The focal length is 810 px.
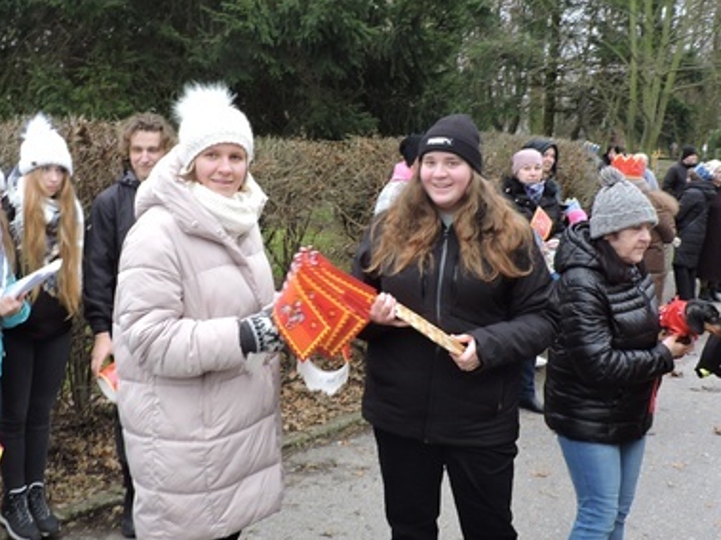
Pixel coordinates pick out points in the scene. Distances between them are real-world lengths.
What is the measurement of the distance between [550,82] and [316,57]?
14.5 metres

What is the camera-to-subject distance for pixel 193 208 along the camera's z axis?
8.52ft

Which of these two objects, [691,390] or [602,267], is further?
[691,390]

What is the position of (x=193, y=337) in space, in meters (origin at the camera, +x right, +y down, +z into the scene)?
(-0.52, 0.21, 2.48)

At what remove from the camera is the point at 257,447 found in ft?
9.04

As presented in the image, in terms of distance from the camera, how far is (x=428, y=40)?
35.2 ft

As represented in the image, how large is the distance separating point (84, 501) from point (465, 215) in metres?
2.94

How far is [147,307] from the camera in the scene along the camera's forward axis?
2.50 metres

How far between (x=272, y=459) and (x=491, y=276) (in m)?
1.00

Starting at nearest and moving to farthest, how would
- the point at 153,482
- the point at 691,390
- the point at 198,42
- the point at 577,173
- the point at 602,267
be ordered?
1. the point at 153,482
2. the point at 602,267
3. the point at 691,390
4. the point at 198,42
5. the point at 577,173

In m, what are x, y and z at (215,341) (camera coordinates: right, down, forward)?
(-0.45, 0.22, 2.49)

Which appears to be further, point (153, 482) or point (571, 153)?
point (571, 153)

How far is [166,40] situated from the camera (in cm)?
1032

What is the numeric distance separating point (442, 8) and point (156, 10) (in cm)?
388

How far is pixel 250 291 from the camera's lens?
2.76 meters

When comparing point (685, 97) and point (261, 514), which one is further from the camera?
point (685, 97)

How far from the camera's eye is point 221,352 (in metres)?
2.49

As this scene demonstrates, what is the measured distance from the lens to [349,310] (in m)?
2.70

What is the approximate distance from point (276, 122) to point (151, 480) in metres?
8.82

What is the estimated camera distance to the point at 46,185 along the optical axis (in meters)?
3.97

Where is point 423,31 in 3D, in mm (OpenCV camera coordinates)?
(827, -3174, 10648)

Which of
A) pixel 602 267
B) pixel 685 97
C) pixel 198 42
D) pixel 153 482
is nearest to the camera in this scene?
pixel 153 482

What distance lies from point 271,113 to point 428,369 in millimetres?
8429
